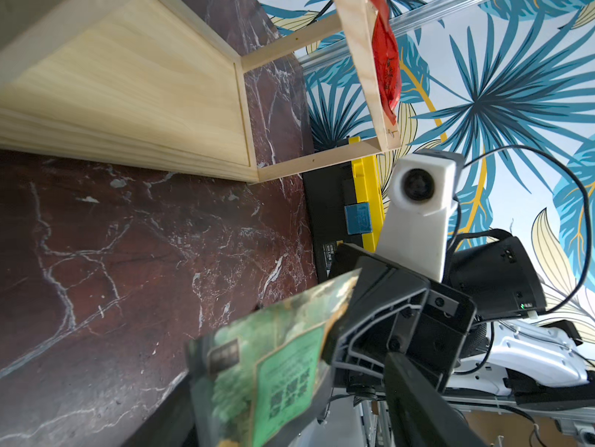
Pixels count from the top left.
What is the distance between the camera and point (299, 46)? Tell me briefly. About 357 mm.
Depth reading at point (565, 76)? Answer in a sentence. It's roughly 601 mm from the lens.
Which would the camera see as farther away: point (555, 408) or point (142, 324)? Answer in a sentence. That would be point (555, 408).
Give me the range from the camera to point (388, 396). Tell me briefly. 90 mm, roughly.
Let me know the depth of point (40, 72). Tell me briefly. About 158 mm.
